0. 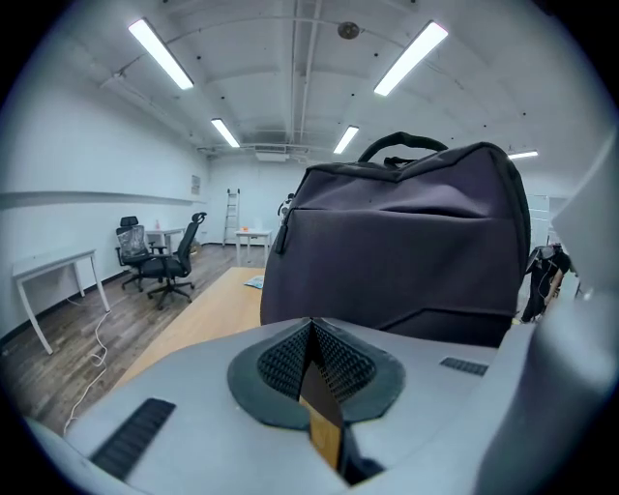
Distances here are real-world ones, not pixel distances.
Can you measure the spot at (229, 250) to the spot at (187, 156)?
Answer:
2.94 m.
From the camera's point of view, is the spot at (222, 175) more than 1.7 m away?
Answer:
Yes.
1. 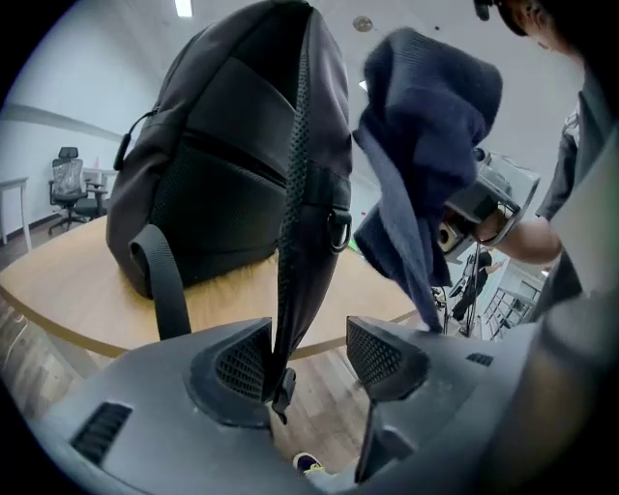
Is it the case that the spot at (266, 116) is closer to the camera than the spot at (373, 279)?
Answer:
Yes.
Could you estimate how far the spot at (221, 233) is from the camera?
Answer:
0.15 m.
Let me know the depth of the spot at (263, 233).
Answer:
0.22 m.
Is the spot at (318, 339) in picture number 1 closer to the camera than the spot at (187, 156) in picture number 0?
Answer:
Yes.
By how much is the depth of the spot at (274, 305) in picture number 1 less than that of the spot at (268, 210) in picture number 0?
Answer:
4.18 m.
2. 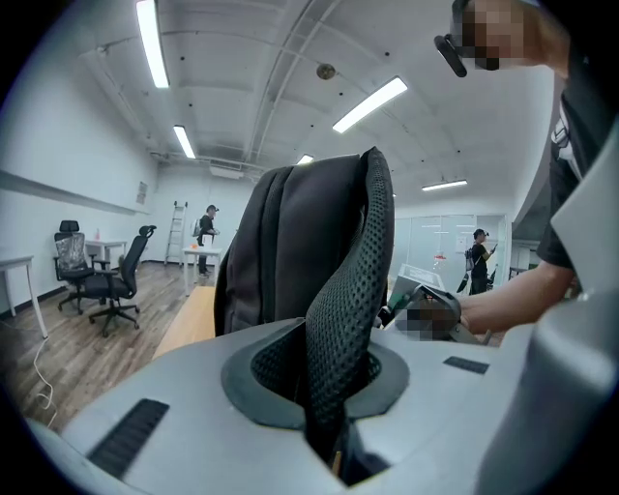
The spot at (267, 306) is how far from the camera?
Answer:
0.14 m.
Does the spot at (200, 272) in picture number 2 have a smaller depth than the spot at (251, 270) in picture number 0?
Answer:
No.
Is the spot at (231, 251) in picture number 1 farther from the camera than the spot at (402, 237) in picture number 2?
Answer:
No.
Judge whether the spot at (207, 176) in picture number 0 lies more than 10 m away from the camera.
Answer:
No.
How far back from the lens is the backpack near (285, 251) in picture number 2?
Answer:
0.13 m.
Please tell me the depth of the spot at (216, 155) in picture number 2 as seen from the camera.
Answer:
3.42 m.
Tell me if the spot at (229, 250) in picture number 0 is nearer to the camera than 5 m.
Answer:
Yes.
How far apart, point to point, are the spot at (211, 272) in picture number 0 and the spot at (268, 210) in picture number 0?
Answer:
2.59 m.
